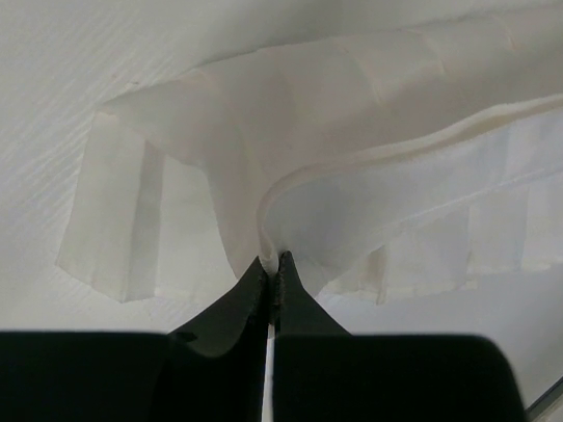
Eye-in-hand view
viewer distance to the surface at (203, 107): 25.8 centimetres
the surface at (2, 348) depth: 3.4 centimetres
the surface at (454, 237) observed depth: 29.6 centimetres
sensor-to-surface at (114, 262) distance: 27.6 centimetres
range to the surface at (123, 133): 25.7 centimetres
